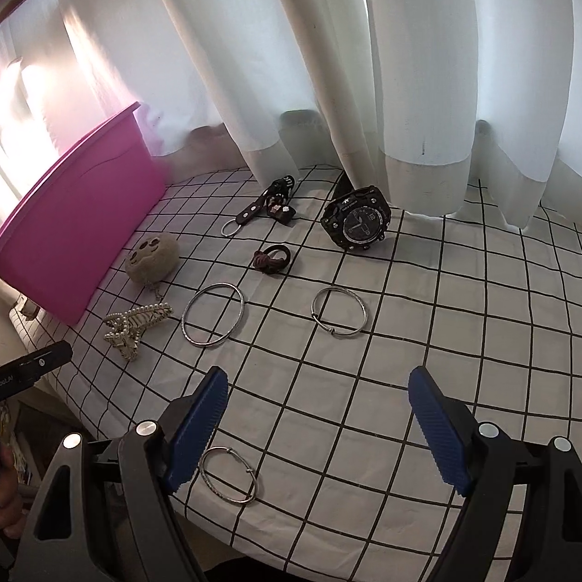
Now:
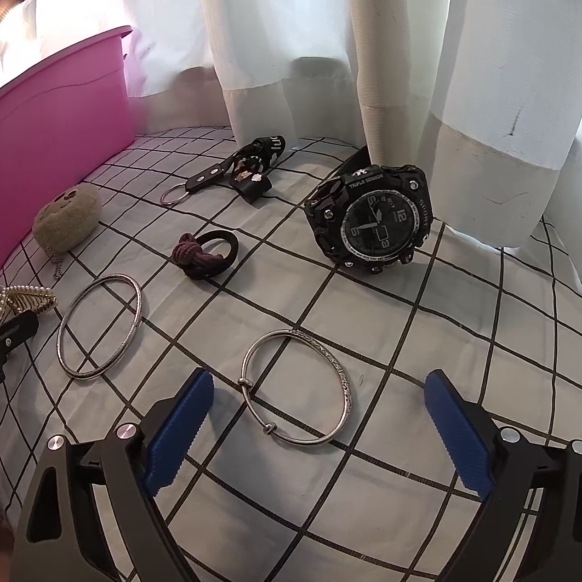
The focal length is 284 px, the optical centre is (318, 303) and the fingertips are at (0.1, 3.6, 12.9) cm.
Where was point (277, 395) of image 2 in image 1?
[331, 317]
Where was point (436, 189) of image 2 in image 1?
[392, 192]
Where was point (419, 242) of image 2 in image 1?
[385, 228]
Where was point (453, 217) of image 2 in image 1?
[407, 206]
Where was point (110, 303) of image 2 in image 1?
[217, 300]
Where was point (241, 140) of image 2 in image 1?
[263, 183]
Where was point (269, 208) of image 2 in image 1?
[298, 225]
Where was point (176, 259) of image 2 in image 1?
[257, 265]
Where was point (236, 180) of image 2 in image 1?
[272, 212]
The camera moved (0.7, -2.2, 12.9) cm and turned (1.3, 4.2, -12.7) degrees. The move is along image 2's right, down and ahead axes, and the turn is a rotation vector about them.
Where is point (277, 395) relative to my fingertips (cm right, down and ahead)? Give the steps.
In image 1: (331, 317)
Lens distortion: too large to triangulate
Estimated depth ≈ 11.4 cm
Right of the camera ≈ -1.7 cm
Down from the camera ≈ 3.9 cm
From the fingertips = (right, down, depth) − fingertips = (-1.7, 3.9, 11.4) − (0.1, 3.6, 12.9) = (-1.8, 0.3, -1.5) cm
Would closing now pinch that exact spot? yes
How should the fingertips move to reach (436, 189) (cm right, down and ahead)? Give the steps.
In image 1: (392, 192)
Lens distortion: significant, but it mostly cancels in the depth
Corrected for the turn = (392, 192) rotated by (-1.3, -4.2, 12.7) degrees = (391, 217)
Shift in x = 391 − 436 = -45 px
Pixels from centre = 391 − 318 = 73 px
Depth = (focal length × move right − pixels from centre × move ahead) / shift = (284 × 0.7 − 73 × 12.9) / (-45) = (198.8 − 941.7) / (-45) = -742.9 / (-45) = 16.5 cm
Right of the camera ≈ 7.7 cm
Down from the camera ≈ -7.6 cm
From the fingertips = (right, down, depth) − fingertips = (7.7, -7.6, 16.5) − (0.1, 3.6, 12.9) = (7.6, -11.2, 3.6) cm
Would closing now pinch that exact spot? no
